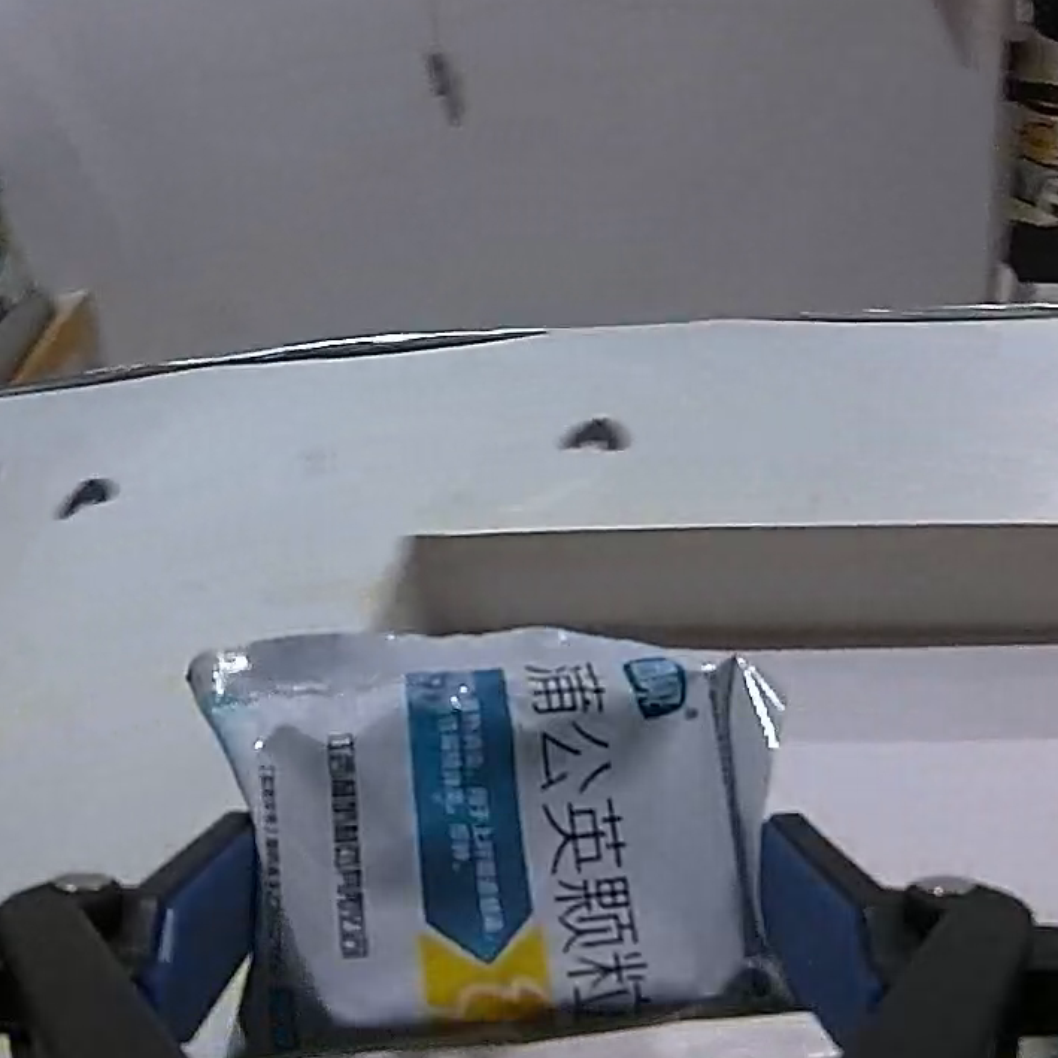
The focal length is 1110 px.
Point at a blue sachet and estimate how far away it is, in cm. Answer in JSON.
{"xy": [499, 836], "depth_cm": 13.3}
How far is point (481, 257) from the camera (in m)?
1.226
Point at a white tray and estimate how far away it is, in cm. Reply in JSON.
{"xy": [811, 582], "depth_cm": 39.4}
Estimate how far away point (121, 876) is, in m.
0.371
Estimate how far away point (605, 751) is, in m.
0.138
